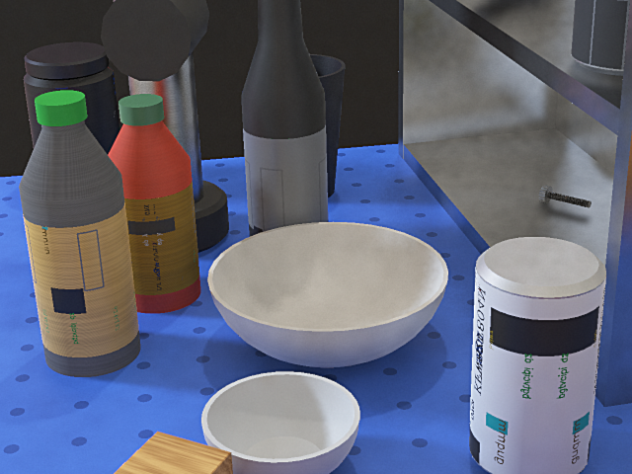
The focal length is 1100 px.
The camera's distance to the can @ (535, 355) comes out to 55.6 centimetres.
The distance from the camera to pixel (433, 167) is 98.2 centimetres.
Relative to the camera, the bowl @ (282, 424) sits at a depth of 63.9 centimetres.
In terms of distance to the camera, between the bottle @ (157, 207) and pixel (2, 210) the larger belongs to pixel (2, 210).
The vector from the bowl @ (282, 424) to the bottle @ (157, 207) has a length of 19.1 centimetres.
